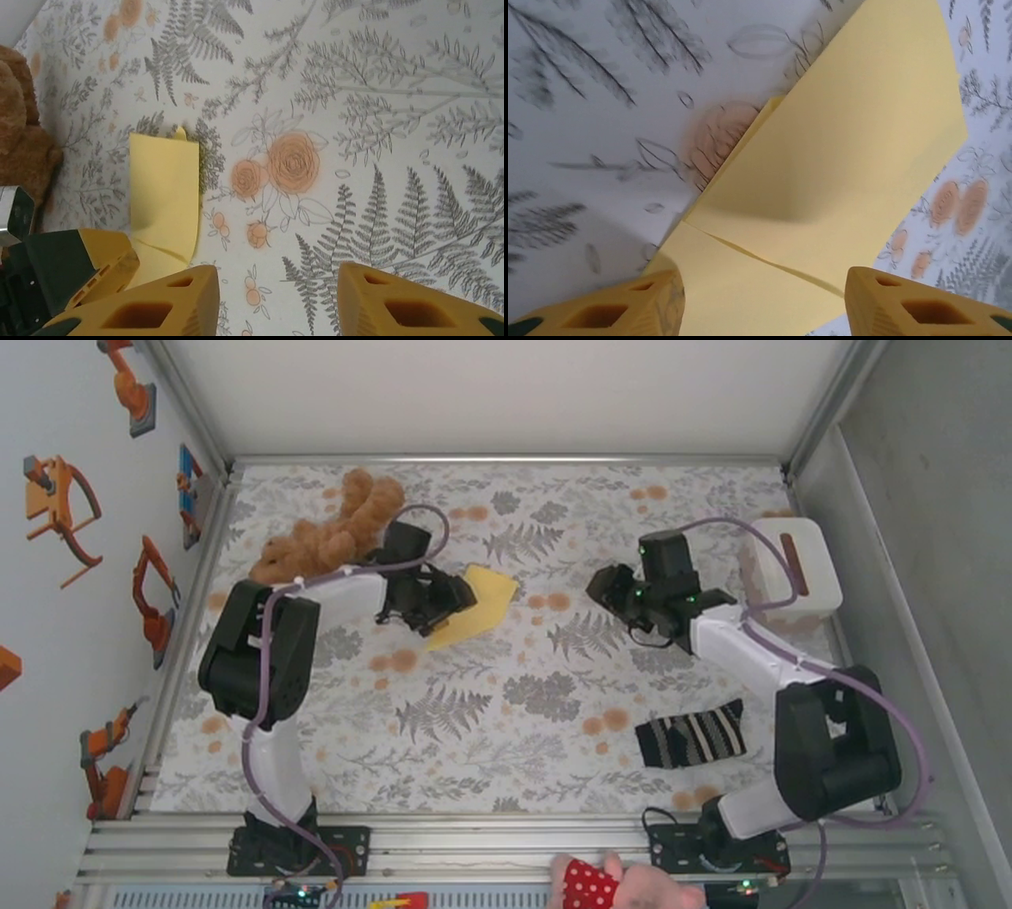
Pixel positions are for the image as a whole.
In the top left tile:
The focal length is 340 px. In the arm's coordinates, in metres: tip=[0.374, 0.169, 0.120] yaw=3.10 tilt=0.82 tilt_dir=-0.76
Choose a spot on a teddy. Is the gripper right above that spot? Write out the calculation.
Teddy: pixel (19, 124)
Going straight down, the gripper lands at: (406, 229)
Offset right in the image ≈ -0.411 m
Offset up in the image ≈ 0.087 m
Image right, in the arm's axes = (cos(yaw), sin(yaw)) = (cos(3.10), sin(3.10)) = (-0.999, 0.042)
Image up, in the arm's axes = (-sin(yaw), cos(yaw)) = (-0.042, -0.999)
Move = offset right * image right + offset up * image up = -0.411 * (-0.999, 0.042) + 0.087 * (-0.042, -0.999) = (0.407, -0.104) m
New position = tip + move = (0.374, 0.169) + (0.407, -0.104) = (0.781, 0.065) m
Length of the move = sqrt(0.407^2 + (-0.104)^2) = 0.420 m
Lined up (within 0.02 m)? 0.420 >= 0.02, so no
